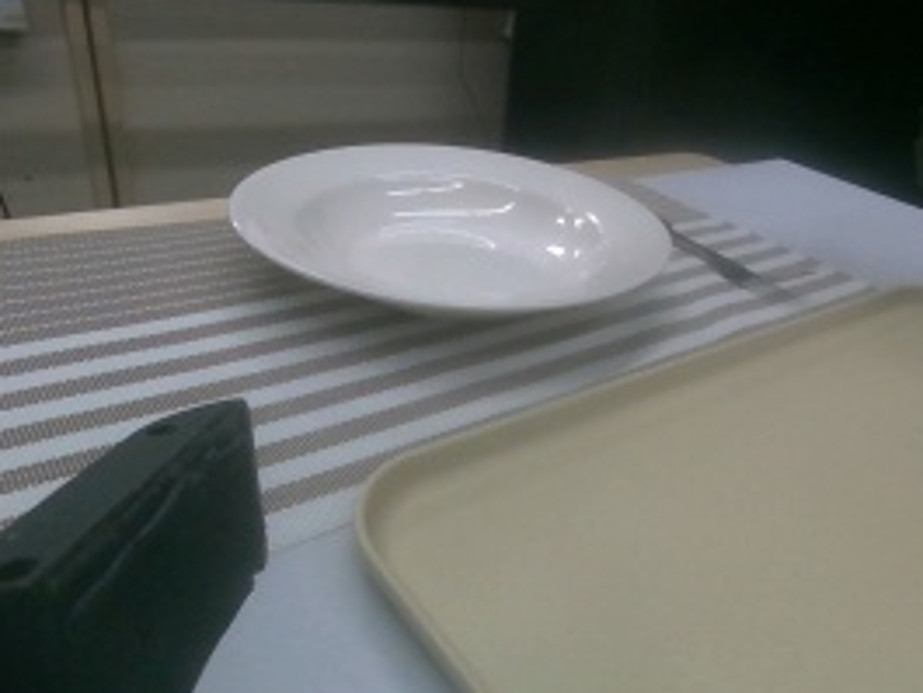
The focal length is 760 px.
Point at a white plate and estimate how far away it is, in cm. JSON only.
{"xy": [440, 231], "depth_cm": 42.6}
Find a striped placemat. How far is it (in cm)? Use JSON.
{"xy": [92, 332], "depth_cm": 30.4}
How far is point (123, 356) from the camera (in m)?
0.29
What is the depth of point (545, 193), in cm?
44.2
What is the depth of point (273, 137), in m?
1.51
